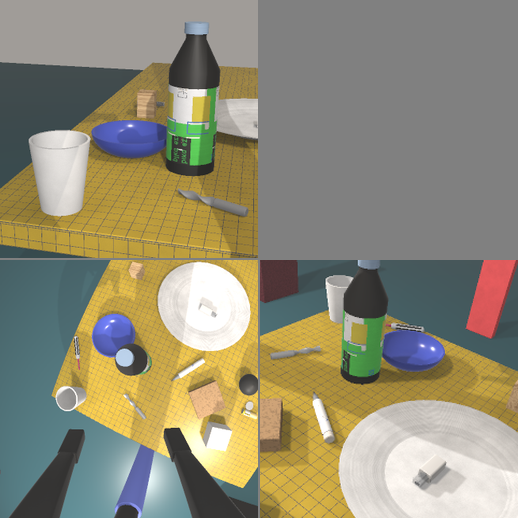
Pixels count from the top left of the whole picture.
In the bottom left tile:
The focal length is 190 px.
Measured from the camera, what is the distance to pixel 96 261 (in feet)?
3.973

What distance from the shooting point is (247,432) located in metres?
0.467

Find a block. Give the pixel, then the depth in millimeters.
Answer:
(217, 435), 432 millimeters

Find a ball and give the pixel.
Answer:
(249, 384)

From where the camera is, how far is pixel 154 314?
489 millimetres

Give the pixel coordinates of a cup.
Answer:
(69, 397)

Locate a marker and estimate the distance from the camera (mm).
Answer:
(189, 369), 473 mm

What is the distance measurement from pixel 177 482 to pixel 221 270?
1304mm

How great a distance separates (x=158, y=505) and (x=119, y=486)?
13.65 inches

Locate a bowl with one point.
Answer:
(112,334)

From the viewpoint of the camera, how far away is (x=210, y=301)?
1.482ft

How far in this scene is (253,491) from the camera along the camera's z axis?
3.713 ft

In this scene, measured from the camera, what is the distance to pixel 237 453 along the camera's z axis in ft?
1.564

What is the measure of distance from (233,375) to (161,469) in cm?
99.7

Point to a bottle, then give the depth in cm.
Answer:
(128,357), 32.0 cm

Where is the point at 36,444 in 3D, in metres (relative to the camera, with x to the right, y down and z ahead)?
(-0.786, 0.477, 1.450)

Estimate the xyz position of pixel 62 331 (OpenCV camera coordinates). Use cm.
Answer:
(-49.1, -42.1, 130.9)

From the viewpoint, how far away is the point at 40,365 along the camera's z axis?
1369mm

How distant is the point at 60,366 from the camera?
133.5 cm
